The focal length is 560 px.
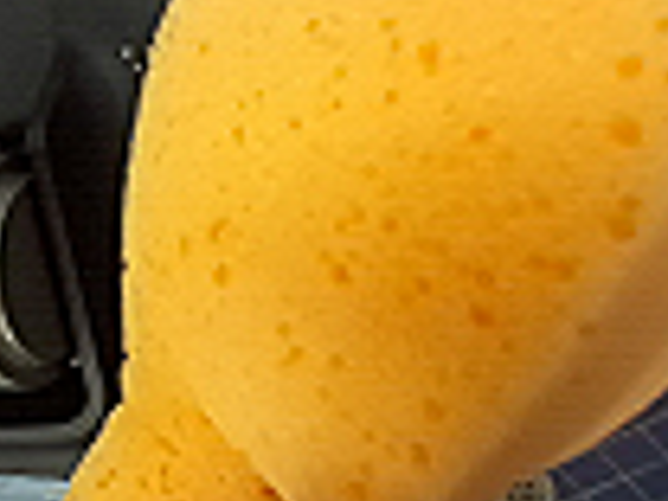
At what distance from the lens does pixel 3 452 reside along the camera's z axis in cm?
35.1

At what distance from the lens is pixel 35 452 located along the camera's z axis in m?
0.348

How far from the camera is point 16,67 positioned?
1.035 feet

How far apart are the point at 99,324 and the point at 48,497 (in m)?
0.152

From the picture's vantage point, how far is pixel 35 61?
0.314m

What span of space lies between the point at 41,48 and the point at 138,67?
0.078 meters

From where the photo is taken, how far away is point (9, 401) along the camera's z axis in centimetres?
33.5

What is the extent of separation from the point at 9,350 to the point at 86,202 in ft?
0.286

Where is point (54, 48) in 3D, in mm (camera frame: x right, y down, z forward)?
(-148, -108, 283)

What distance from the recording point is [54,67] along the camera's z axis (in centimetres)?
28.0

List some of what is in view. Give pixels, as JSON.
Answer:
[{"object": "orange sponge", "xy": [439, 247]}]

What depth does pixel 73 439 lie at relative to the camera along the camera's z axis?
1.120ft

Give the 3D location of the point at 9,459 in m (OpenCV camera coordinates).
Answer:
(-0.223, 0.145, 0.351)

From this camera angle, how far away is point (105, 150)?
287 millimetres
